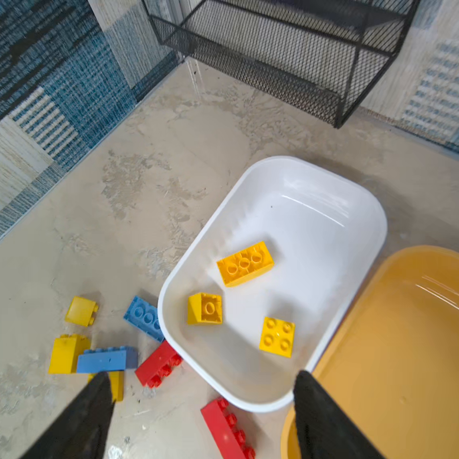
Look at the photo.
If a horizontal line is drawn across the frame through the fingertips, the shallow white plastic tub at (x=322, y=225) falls above it.
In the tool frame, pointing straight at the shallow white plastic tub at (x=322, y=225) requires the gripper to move down.
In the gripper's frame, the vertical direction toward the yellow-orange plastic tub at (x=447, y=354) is down.
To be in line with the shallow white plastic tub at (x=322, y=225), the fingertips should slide 15.3 centimeters to the right.
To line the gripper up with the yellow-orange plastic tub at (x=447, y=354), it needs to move 24.4 centimeters to the right.
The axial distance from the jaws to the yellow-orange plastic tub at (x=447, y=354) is 13.3 centimeters.
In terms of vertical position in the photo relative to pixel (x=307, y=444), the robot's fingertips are further up.
